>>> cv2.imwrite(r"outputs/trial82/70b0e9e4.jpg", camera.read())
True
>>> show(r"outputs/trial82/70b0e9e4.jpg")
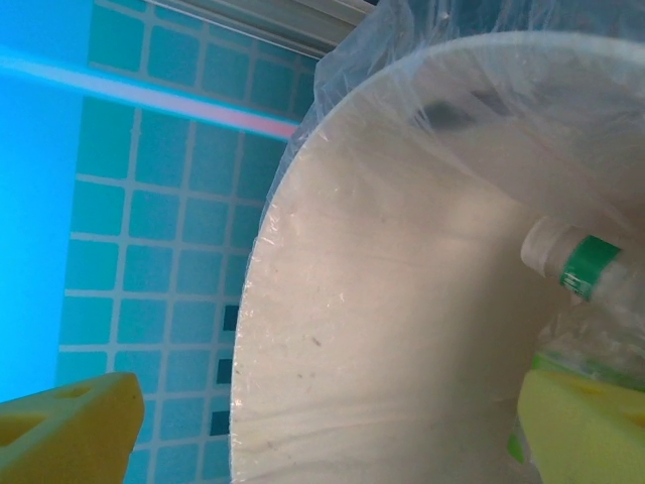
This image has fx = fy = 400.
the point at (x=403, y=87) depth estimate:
13.5 cm
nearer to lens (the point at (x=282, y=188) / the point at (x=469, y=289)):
The point at (x=282, y=188)
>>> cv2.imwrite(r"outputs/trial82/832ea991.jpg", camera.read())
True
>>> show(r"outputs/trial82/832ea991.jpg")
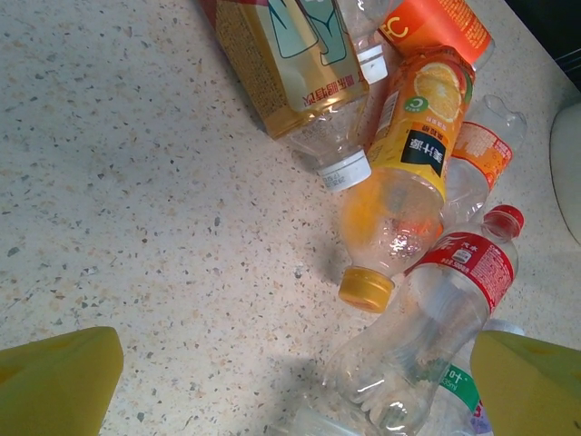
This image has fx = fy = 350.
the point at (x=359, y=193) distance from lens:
22.3 cm
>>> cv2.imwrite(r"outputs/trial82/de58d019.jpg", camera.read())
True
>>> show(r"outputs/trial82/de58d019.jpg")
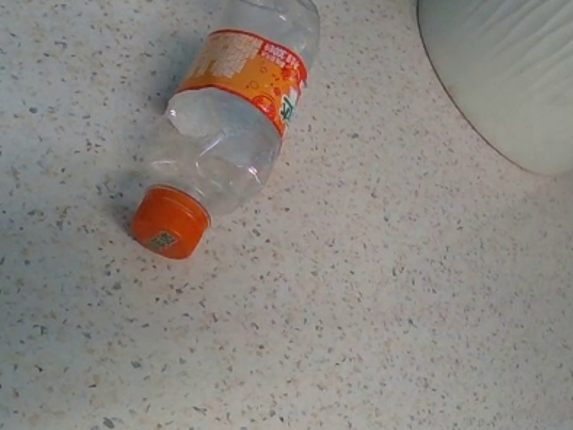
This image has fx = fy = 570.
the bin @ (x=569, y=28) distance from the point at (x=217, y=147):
28.5 cm
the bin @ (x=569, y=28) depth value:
39.7 cm
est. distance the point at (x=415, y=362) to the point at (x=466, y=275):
9.1 cm
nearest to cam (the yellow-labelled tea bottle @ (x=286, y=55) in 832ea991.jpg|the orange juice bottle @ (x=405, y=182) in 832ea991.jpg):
The yellow-labelled tea bottle
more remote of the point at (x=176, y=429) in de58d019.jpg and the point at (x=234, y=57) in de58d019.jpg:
The point at (x=234, y=57) in de58d019.jpg
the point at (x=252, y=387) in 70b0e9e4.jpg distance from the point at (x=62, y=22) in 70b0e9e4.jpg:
24.6 cm
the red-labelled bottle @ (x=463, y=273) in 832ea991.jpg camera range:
24.4 cm
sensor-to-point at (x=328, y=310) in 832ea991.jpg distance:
24.1 cm
